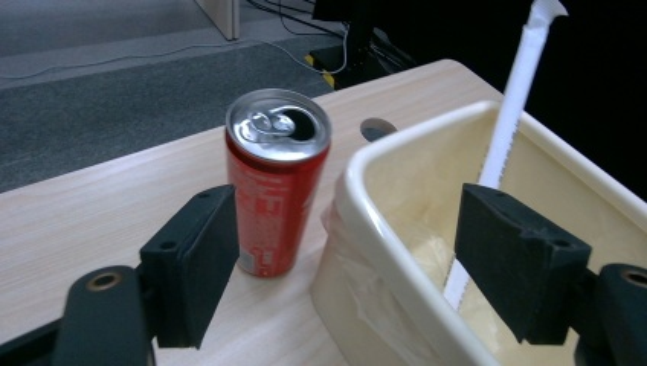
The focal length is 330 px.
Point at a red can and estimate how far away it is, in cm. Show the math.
Pixel: (276, 179)
Edges: (231, 183), (318, 183)
Size in the image = 318 - 231 = 87 px
Actual size ≈ 4.8 cm
Distance = focal length · actual size / size in the image = 330 · 4.8 / 87 = 18.2 cm
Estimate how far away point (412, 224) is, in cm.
30.4
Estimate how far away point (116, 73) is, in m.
1.299
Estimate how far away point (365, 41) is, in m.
1.480
